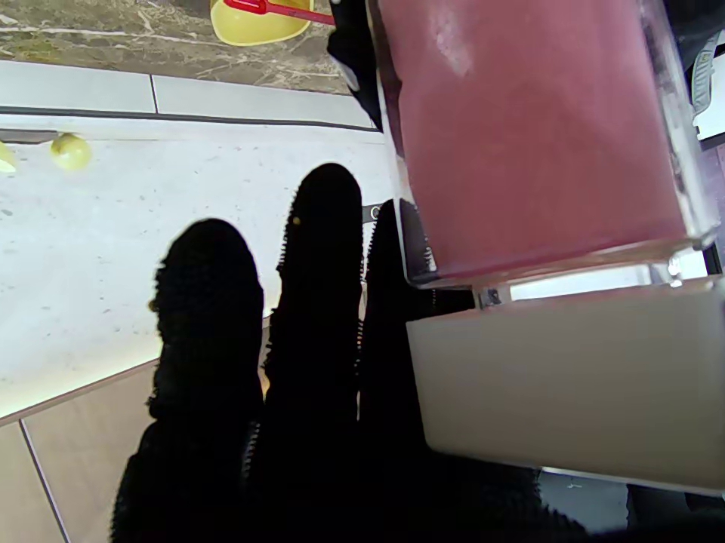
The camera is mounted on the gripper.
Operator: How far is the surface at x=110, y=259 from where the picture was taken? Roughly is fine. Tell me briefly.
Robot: The depth of the surface at x=110, y=259 is 55 cm.
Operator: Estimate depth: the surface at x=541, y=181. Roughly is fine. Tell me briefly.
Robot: The depth of the surface at x=541, y=181 is 7 cm.
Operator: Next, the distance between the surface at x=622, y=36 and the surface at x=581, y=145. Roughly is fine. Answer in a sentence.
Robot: The direct distance between the surface at x=622, y=36 and the surface at x=581, y=145 works out to 2 cm.
